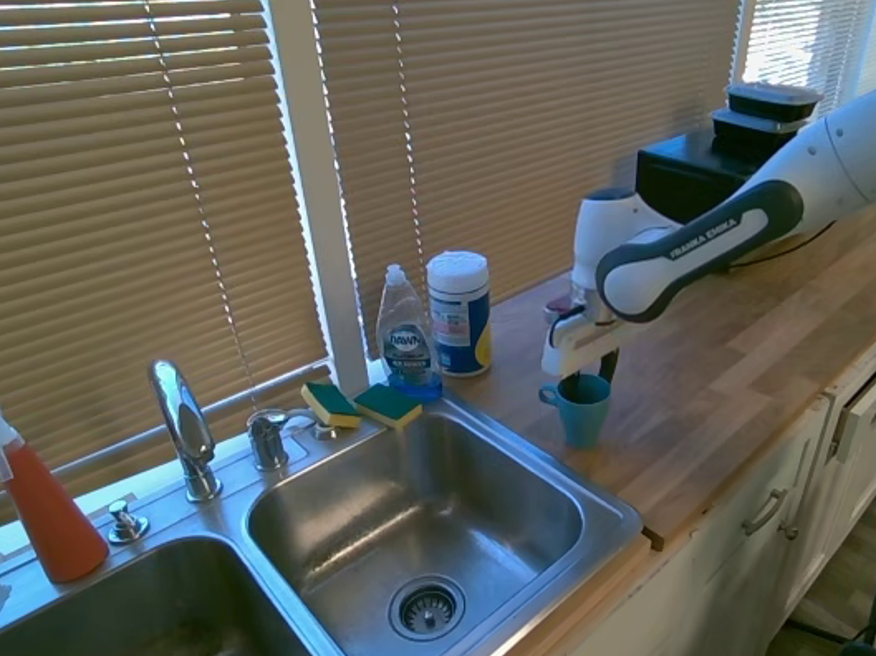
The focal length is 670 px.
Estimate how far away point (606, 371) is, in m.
1.06
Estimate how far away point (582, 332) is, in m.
0.95
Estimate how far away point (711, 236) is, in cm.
74.2
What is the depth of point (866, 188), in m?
0.69
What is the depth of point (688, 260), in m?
0.76
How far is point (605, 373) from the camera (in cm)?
106.8
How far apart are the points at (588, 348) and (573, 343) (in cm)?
4.1
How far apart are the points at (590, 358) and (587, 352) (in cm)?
1.8
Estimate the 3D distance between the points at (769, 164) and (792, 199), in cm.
5.5
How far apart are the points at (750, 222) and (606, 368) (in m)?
0.40
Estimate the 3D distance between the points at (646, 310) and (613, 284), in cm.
5.1
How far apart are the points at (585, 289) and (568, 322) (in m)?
0.05
